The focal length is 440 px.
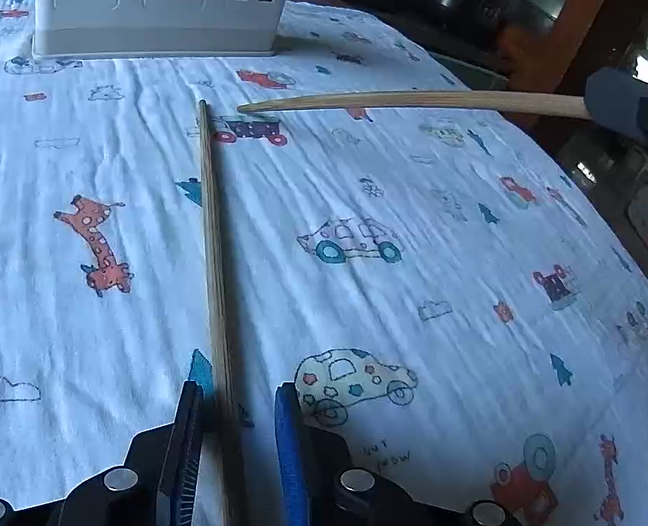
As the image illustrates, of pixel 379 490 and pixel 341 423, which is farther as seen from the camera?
pixel 341 423

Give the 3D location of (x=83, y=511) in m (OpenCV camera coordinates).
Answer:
(-0.038, 0.042, 0.056)

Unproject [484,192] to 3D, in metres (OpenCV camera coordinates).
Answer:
(0.112, -0.049, 0.288)

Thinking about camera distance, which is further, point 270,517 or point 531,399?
point 531,399

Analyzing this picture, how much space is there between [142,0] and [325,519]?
0.303 m

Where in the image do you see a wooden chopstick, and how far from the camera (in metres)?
(218,289), 0.147 metres

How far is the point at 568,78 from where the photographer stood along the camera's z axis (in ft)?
3.004

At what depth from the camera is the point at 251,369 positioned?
0.135 metres

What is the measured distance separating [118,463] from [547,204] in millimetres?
349

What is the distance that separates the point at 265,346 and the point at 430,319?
7.5 centimetres

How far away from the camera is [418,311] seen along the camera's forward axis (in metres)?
0.182

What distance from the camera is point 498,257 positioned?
0.781ft

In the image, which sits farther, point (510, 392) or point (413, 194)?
point (413, 194)

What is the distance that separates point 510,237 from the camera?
260 millimetres

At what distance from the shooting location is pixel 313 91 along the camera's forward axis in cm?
29.8

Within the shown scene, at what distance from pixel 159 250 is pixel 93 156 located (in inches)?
2.61

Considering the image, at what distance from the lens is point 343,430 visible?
133 mm

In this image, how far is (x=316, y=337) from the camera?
15.4 centimetres
